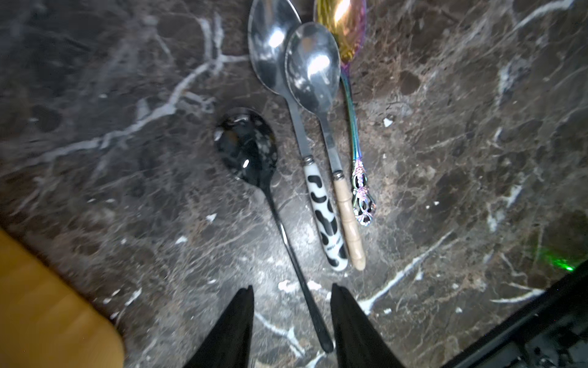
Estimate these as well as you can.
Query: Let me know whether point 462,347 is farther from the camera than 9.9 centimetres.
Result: Yes
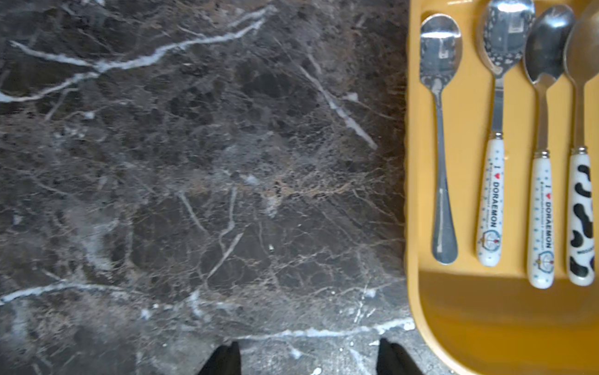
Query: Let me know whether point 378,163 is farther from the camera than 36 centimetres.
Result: No
